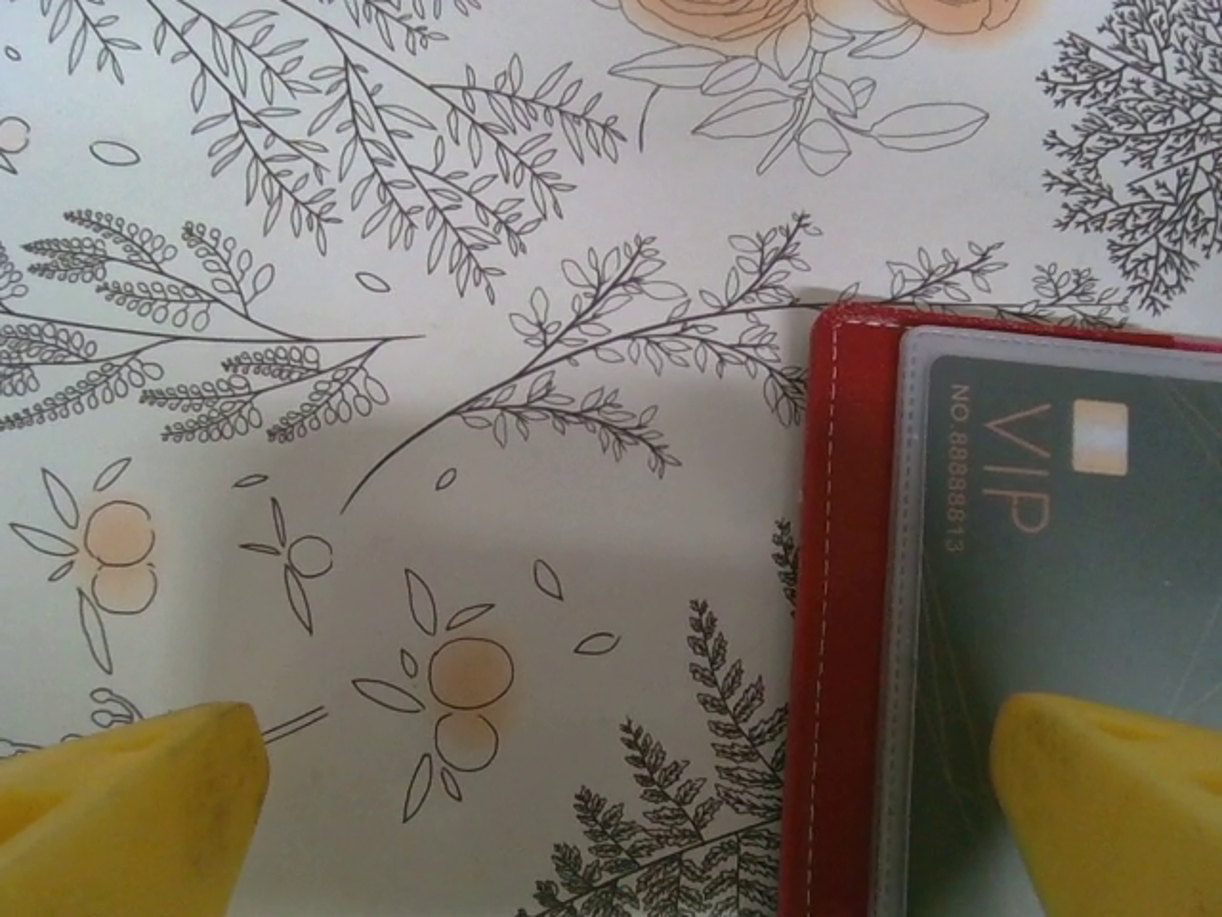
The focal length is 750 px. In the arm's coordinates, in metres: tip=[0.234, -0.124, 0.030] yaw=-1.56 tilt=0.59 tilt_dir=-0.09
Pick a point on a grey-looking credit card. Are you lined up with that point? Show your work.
Grey-looking credit card: pixel (1058, 516)
Spot straight below the gripper: (622, 703)
Gap right in the image ≈ 0.063 m
Gap up in the image ≈ 0.027 m
Image right, in the arm's axes = (cos(yaw), sin(yaw)) = (cos(-1.56), sin(-1.56)) = (0.011, -1.000)
Image up, in the arm's axes = (-sin(yaw), cos(yaw)) = (1.000, 0.011)
Move = gap right × image right + gap up × image up = 0.063 × (0.011, -1.000) + 0.027 × (1.000, 0.011) = (0.028, -0.063) m
Target = tip + move = (0.234, -0.124) + (0.028, -0.063) = (0.262, -0.187) m
Distance to move = √(0.028² + (-0.063)²) = 0.069 m
Lined up (within 0.02 m)? 0.069 ≥ 0.02, so no
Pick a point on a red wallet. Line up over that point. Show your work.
Red wallet: pixel (854, 339)
Spot straight below the gripper: (622, 703)
Gap right in the image ≈ 0.036 m
Gap up in the image ≈ 0.055 m
Image right, in the arm's axes = (cos(yaw), sin(yaw)) = (cos(-1.56), sin(-1.56)) = (0.011, -1.000)
Image up, in the arm's axes = (-sin(yaw), cos(yaw)) = (1.000, 0.011)
Move = gap right × image right + gap up × image up = 0.036 × (0.011, -1.000) + 0.055 × (1.000, 0.011) = (0.055, -0.035) m
Target = tip + move = (0.234, -0.124) + (0.055, -0.035) = (0.289, -0.159) m
Distance to move = √(0.055² + (-0.035)²) = 0.065 m
Already lined up (within 0.02 m)? 0.065 ≥ 0.02, so no
